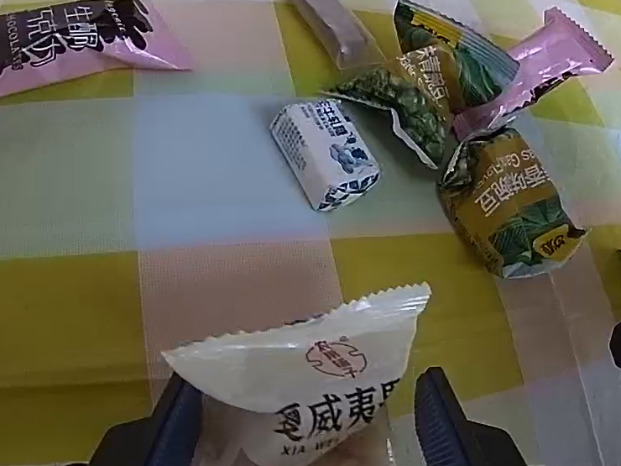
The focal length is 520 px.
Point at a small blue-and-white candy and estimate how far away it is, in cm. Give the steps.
Position in the image: (327, 154)
Edges: (296, 102), (354, 201)
Apparent size = √((354 - 296)² + (201 - 102)²) = 115 px
True size ≈ 3.6 cm
Depth = focal length × true size / apparent size = 520 × 3.6 / 115 = 16.3 cm
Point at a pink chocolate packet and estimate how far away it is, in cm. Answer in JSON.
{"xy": [63, 49], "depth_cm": 13.7}
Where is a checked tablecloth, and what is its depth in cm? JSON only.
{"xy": [54, 284], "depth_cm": 12.8}
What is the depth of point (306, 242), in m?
0.15
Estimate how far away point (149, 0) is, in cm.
18.3
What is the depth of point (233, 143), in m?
0.16
